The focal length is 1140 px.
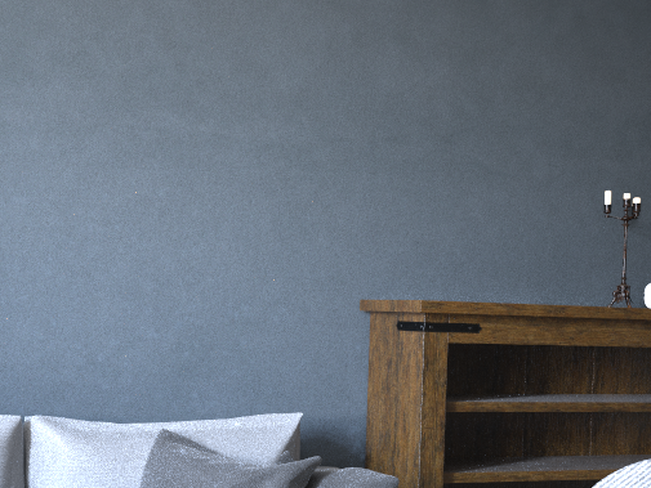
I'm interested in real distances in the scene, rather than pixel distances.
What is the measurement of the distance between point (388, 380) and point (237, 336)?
529mm

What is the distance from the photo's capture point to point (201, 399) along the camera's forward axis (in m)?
3.77

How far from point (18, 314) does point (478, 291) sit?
1658mm

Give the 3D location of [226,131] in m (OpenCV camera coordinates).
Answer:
(-0.33, -0.37, 3.85)

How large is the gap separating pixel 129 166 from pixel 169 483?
109 cm

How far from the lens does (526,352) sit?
13.8ft

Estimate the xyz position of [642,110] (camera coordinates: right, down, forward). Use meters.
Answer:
(1.21, -0.51, 4.51)

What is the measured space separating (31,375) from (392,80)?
1.62 m

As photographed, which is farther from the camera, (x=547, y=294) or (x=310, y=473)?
(x=547, y=294)

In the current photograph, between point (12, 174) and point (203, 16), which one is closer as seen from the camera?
point (12, 174)

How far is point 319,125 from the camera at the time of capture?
398 centimetres

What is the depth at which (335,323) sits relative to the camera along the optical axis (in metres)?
3.97

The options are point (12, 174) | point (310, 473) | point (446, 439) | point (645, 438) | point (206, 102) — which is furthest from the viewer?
point (645, 438)

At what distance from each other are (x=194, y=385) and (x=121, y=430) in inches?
17.0

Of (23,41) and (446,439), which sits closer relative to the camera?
(23,41)

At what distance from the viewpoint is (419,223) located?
13.5 feet

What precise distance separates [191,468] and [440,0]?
6.45 ft

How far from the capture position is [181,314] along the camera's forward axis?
3757 millimetres

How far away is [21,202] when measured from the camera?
3.57 metres

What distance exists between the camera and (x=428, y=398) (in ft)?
11.9

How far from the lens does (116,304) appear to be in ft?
12.1

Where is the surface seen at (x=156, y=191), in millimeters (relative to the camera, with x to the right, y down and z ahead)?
(-554, -172, 3744)

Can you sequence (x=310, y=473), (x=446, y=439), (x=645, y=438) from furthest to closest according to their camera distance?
(x=645, y=438), (x=446, y=439), (x=310, y=473)
